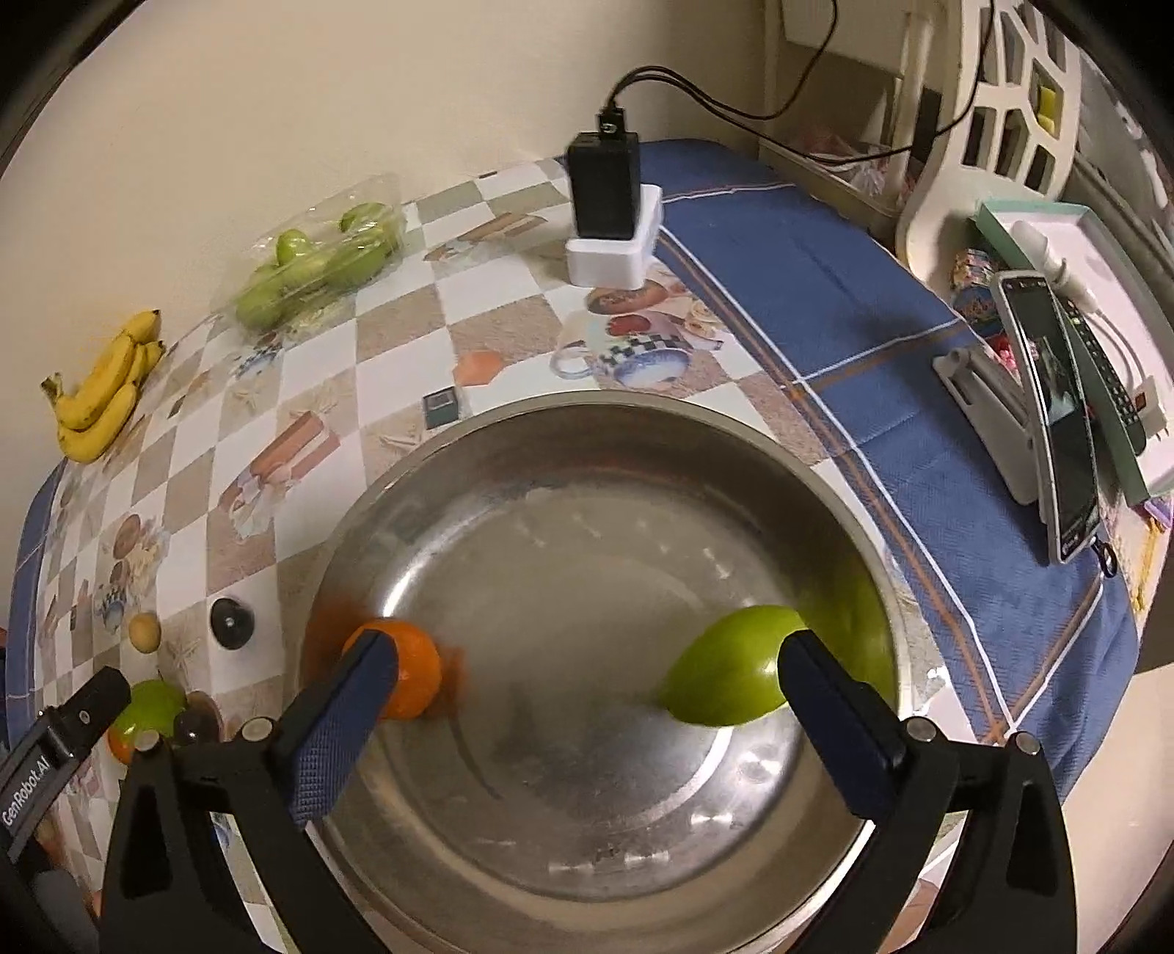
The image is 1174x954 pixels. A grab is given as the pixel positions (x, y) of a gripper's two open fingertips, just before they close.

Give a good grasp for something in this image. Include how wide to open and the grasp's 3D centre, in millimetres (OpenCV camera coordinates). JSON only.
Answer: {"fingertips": [[229, 669], [247, 586]], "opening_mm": 48, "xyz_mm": [-188, 66, 184]}

